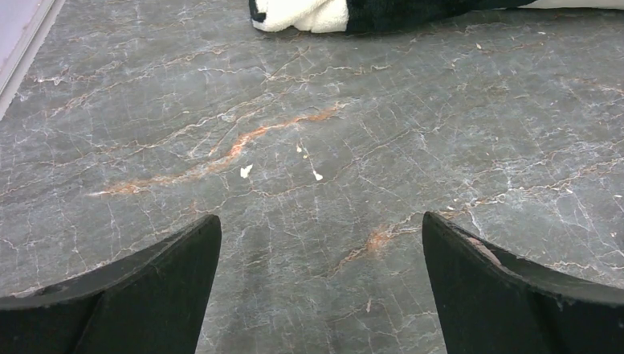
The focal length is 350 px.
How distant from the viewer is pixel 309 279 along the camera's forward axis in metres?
0.194

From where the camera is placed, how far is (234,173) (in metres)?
0.230

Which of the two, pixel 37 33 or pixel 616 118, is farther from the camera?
pixel 37 33

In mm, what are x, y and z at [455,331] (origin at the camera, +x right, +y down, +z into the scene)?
(47, 50, 111)

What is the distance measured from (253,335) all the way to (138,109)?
7.11 inches

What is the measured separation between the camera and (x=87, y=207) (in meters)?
0.222

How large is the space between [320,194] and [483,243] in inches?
4.81

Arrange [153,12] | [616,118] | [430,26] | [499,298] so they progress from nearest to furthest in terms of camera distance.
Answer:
[499,298] < [616,118] < [430,26] < [153,12]

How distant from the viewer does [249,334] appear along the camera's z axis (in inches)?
7.16

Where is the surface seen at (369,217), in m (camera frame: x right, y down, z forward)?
(0.036, 0.025, 0.211)

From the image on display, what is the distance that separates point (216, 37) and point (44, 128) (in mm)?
144

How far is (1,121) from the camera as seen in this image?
10.19 inches

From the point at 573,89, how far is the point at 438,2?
0.123 meters

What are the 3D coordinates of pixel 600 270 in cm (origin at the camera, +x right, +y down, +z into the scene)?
(16.4, 5.3, 18.9)

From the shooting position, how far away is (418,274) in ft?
0.633

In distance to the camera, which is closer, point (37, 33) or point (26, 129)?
point (26, 129)

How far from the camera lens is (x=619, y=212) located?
20.5 cm

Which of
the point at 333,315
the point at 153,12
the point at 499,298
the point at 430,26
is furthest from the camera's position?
the point at 153,12

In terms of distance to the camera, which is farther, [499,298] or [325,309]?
[325,309]

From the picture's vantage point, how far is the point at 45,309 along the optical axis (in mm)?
58

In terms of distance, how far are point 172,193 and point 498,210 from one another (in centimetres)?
20.5

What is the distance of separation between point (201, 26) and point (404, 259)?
253 mm

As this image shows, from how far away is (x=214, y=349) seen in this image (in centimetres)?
17.9
